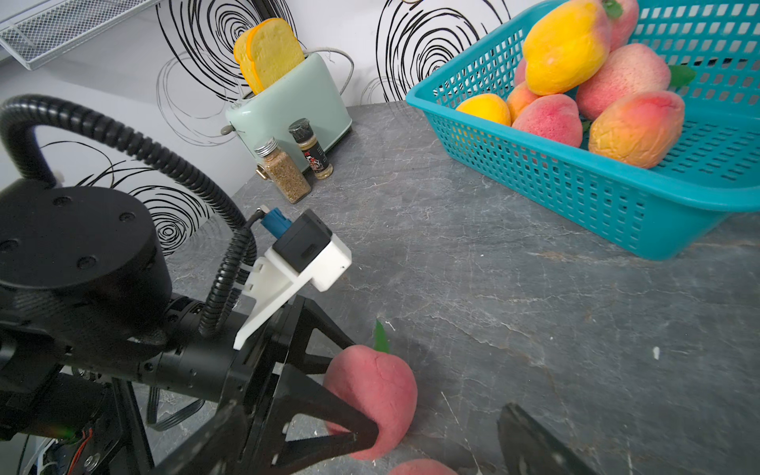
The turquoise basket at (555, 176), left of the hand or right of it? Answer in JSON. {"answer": "right"}
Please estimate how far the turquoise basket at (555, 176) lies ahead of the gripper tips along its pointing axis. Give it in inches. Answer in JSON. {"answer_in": 6.9}
